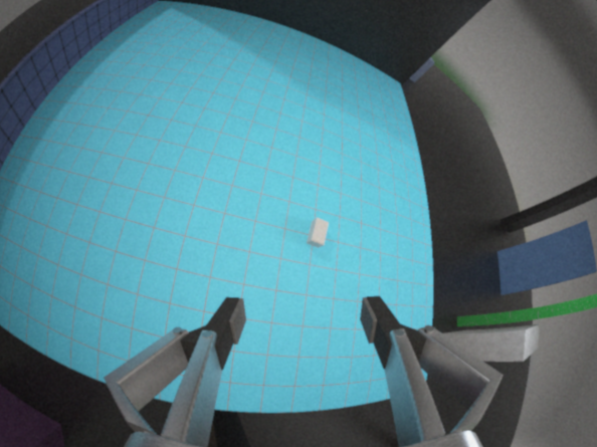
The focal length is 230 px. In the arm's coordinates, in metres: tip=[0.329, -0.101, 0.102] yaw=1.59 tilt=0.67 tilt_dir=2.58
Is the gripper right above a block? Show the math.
Block: pixel (318, 232)
Where the gripper would land if lowered straight down: (249, 304)
Error right in the picture ≈ 0.086 m
Error up in the picture ≈ 0.097 m
Picture right, in the arm's axes = (cos(yaw), sin(yaw)) = (cos(1.59), sin(1.59)) = (-0.019, 1.000)
Picture up, in the arm's axes = (-sin(yaw), cos(yaw)) = (-1.000, -0.019)
Move = error right · picture right + error up · picture up = 0.086 · (-0.019, 1.000) + 0.097 · (-1.000, -0.019) = (-0.099, 0.084) m
New position = tip + move = (0.329, -0.101) + (-0.099, 0.084) = (0.230, -0.017) m
Length of the move = √((-0.099)² + 0.084²) = 0.130 m
Lined up (within 0.02 m)? 0.130 ≥ 0.02, so no
